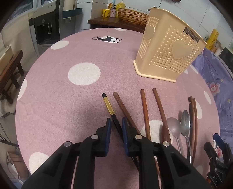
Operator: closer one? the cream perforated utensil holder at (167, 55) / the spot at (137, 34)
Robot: The cream perforated utensil holder at (167, 55)
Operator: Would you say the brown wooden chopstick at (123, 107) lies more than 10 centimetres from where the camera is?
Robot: Yes
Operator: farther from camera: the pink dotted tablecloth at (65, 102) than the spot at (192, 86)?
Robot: No
